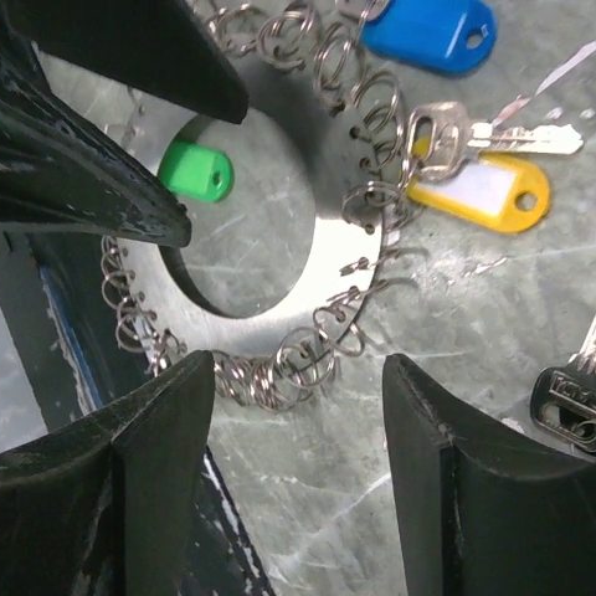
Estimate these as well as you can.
[request] Suppose the image is mirrored so that its top and bottom trade places. Is the blue key near 435,34 then on the left or right side?
[reply] right
[request] If the gripper slid straight sideways into the yellow key near 486,195, which side of the yellow key near 486,195, as the camera sees it, would not take the hit, left or right?
[reply] right
[request] If a vertical crop line were drawn between the green key near 198,167 and the yellow key near 486,195, which side, right or left, should you keep to retain the green key near 198,167?
[reply] left
[request] Using column numbers that increase to the right, is the column of the green key near 198,167 the bigger number compared with the blue key near 435,34?
[reply] no
[request] If the photo is cropped starting at the lower edge, would the green key near 198,167 be removed before the blue key near 435,34?
[reply] yes
